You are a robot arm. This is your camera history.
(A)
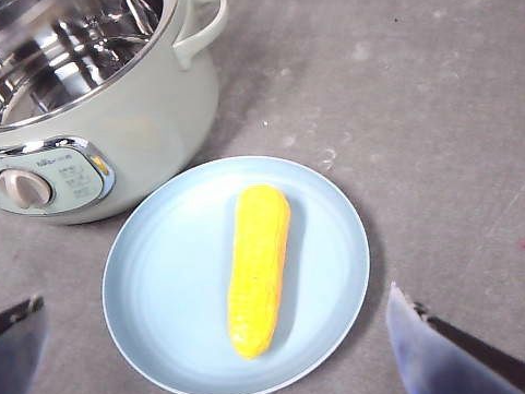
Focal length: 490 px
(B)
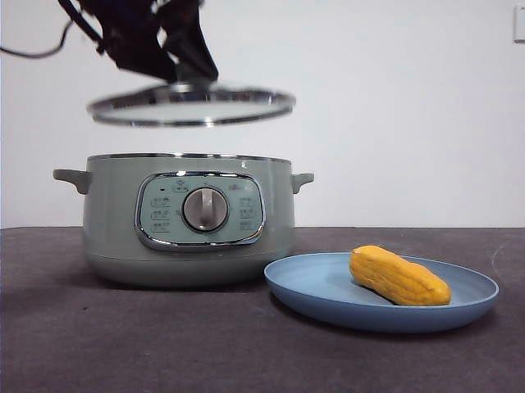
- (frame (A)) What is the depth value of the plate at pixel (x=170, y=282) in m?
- approx. 0.388 m
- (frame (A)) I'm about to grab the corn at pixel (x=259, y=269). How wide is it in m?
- approx. 0.037 m
